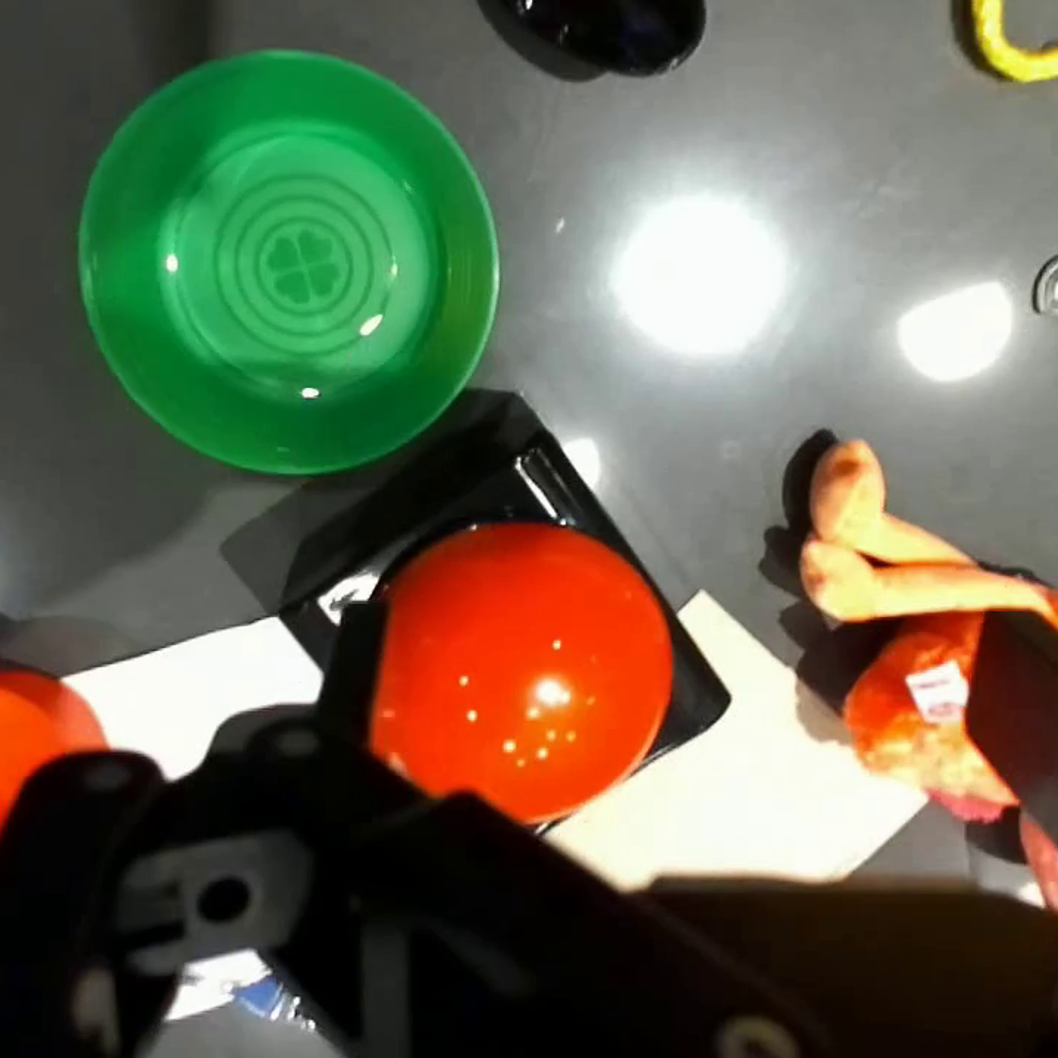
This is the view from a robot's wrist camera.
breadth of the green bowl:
4.7 in
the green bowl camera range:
13.9 in
